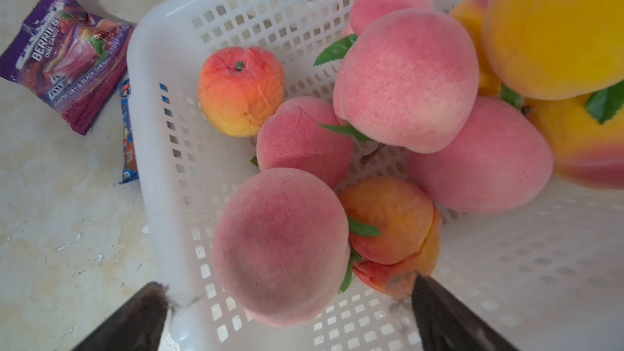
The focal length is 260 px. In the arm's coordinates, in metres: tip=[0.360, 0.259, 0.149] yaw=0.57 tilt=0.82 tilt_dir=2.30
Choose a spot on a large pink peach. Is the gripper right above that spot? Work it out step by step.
Large pink peach: pixel (280, 243)
Going straight down, the gripper lands at: (299, 286)
Gap right in the picture ≈ -0.008 m
Gap up in the picture ≈ 0.017 m
Picture right, in the arm's axes = (cos(yaw), sin(yaw)) = (cos(0.57), sin(0.57)) = (0.842, 0.540)
Picture up, in the arm's axes = (-sin(yaw), cos(yaw)) = (-0.540, 0.842)
Move = gap right · picture right + gap up · picture up = -0.008 · (0.842, 0.540) + 0.017 · (-0.540, 0.842) = (-0.016, 0.010) m
Target = tip + move = (0.360, 0.259) + (-0.016, 0.010) = (0.344, 0.269) m
Distance to move = √((-0.016)² + 0.010²) = 0.019 m
Lined up (within 0.02 m)? 0.019 < 0.02, so yes
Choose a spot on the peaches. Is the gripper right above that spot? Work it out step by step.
Peaches: pixel (407, 80)
Going straight down, the gripper lands at: (299, 286)
Gap right in the picture ≈ 0.057 m
Gap up in the picture ≈ 0.089 m
Picture right, in the arm's axes = (cos(yaw), sin(yaw)) = (cos(0.57), sin(0.57)) = (0.842, 0.540)
Picture up, in the arm's axes = (-sin(yaw), cos(yaw)) = (-0.540, 0.842)
Move = gap right · picture right + gap up · picture up = 0.057 · (0.842, 0.540) + 0.089 · (-0.540, 0.842) = (0.000, 0.106) m
Target = tip + move = (0.360, 0.259) + (0.000, 0.106) = (0.360, 0.365) m
Distance to move = √(0.000² + 0.106²) = 0.106 m
Lined up (within 0.02 m)? 0.106 ≥ 0.02, so no
